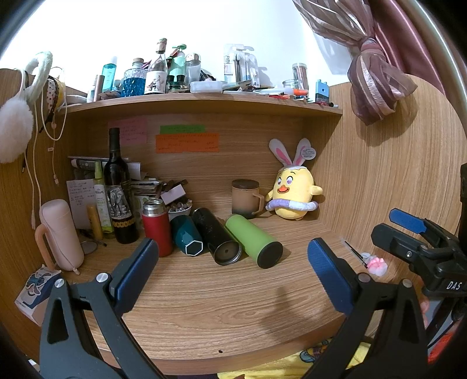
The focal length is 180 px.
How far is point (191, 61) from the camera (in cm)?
38.8
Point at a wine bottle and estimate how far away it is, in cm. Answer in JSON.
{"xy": [117, 189], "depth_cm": 36.2}
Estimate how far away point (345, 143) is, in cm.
42.2
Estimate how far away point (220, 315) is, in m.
0.234
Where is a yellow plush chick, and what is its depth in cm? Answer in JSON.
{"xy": [292, 193], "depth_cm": 53.4}
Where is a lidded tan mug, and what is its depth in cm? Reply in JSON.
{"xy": [246, 198], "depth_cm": 56.1}
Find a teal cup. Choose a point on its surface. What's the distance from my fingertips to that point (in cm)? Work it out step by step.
Where the fingertips would meet: at (232, 236), depth ≈ 13.1 cm
Teal cup: at (187, 240), depth ≈ 37.4 cm
Forward = object depth − fingertip depth = 37.4 − 13.1 = 24.3 cm
Right of the fingertips ≈ -10.1 cm
Down from the fingertips ≈ 7.6 cm
Distance = √(forward² + right² + down²) = √(24.3² + (-10.1)² + 7.6²) = 27.4 cm
